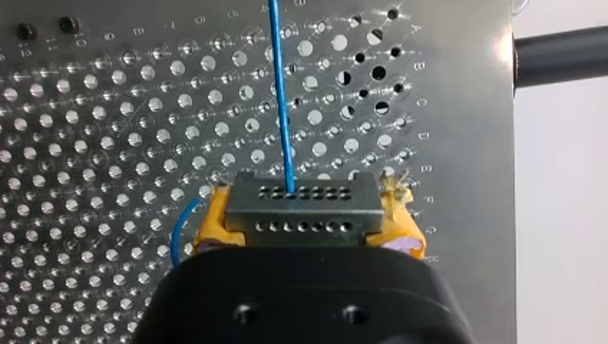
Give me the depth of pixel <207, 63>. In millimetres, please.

About 265 millimetres from the camera.

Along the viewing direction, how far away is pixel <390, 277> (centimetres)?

Maybe 8.1 centimetres.

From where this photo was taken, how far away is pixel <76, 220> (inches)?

It's about 12.2 inches away.

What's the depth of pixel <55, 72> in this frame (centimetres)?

Roughly 28.1 centimetres from the viewpoint.

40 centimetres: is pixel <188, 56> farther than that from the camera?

Nope.

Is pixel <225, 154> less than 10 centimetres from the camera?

Nope.

